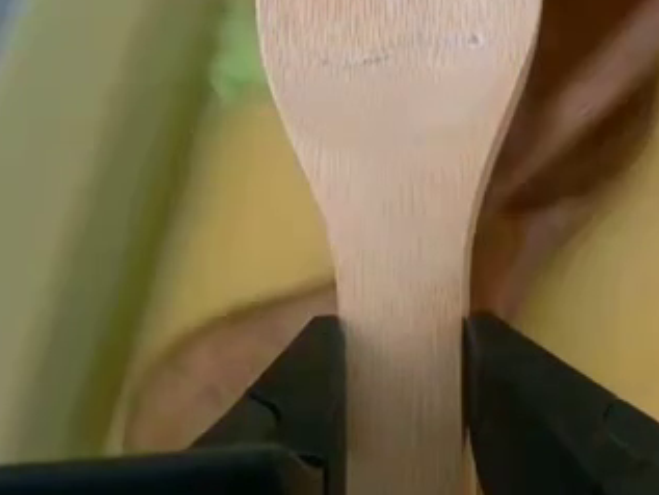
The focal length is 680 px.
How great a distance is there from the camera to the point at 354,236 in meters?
0.11

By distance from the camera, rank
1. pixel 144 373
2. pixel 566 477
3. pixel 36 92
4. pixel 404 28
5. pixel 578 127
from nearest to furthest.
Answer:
1. pixel 566 477
2. pixel 404 28
3. pixel 578 127
4. pixel 36 92
5. pixel 144 373

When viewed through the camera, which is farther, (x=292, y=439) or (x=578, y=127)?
(x=578, y=127)

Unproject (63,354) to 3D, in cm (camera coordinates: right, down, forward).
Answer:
(-7.1, 2.8, 18.4)

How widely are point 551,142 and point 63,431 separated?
0.14 m

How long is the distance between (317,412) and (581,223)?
101 millimetres

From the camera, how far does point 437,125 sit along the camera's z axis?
11.3cm

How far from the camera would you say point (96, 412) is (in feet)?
0.63

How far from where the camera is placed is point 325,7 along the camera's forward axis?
118 millimetres

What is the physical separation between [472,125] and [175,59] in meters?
0.12

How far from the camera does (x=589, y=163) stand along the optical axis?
0.485 ft

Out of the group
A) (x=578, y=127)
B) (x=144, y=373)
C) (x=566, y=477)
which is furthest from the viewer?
(x=144, y=373)

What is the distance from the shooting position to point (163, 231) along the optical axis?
8.04 inches

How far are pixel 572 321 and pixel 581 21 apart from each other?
0.07m

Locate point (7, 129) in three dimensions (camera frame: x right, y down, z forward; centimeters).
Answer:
(-7.7, -2.8, 16.5)

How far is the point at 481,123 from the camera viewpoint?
0.11 metres

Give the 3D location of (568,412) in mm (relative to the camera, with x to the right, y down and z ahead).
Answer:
(26, 18, 71)

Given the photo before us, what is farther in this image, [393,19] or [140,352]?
[140,352]

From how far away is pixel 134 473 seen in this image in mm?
37

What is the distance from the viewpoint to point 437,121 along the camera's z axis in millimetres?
113

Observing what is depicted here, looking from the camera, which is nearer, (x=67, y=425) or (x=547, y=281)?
(x=547, y=281)

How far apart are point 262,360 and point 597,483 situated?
10.8cm
